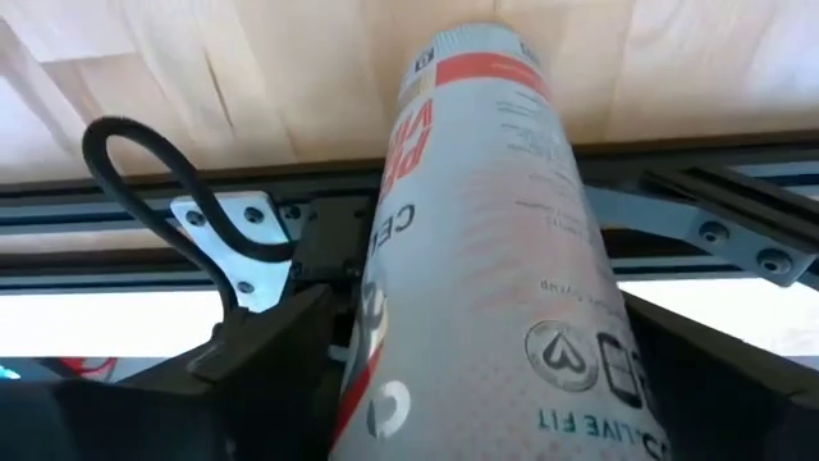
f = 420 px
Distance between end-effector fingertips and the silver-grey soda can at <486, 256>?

3.9 cm

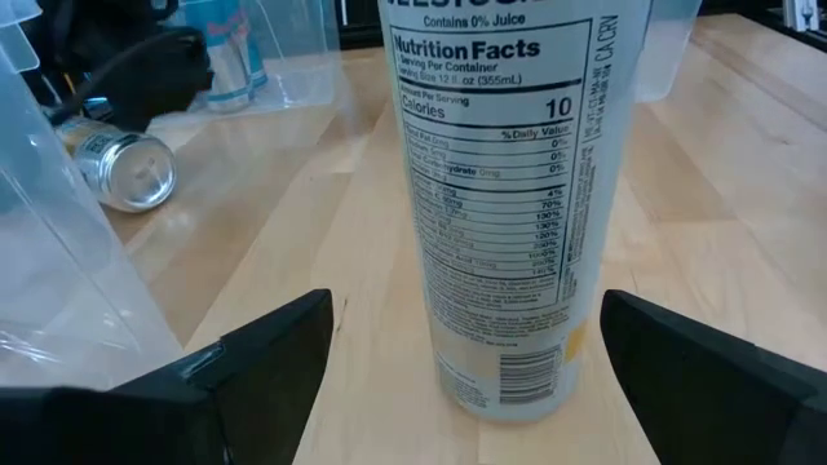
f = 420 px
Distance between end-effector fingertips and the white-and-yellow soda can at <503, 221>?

2.7 cm

